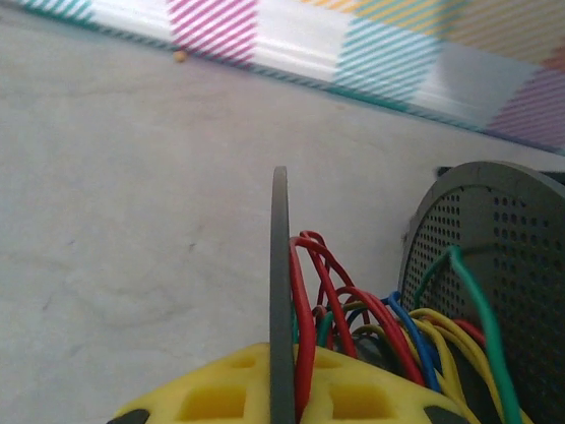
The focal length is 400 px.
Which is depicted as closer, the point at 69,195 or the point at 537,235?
the point at 537,235

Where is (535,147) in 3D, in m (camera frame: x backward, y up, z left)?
(-0.443, 0.071, -0.282)

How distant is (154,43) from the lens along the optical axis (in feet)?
1.41

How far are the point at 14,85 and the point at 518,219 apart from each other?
432 mm

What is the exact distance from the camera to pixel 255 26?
15.36 inches

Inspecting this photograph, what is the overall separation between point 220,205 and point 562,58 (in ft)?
1.07

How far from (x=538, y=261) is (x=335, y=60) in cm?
34.4

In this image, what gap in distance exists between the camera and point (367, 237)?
35.1 centimetres

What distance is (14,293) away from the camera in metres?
0.29

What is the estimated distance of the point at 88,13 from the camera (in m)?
0.42

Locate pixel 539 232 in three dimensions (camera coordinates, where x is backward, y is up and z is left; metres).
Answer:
(-0.102, -0.005, -0.066)

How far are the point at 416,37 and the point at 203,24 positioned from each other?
0.21m

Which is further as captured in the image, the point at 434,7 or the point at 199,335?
the point at 434,7

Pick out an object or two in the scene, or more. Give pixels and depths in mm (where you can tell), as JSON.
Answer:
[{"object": "cables", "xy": [312, 315]}, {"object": "whole black spool", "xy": [510, 275], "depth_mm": 114}]

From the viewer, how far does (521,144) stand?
442mm

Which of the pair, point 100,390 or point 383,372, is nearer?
point 383,372

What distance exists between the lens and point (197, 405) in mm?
71

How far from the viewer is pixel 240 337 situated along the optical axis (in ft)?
0.99
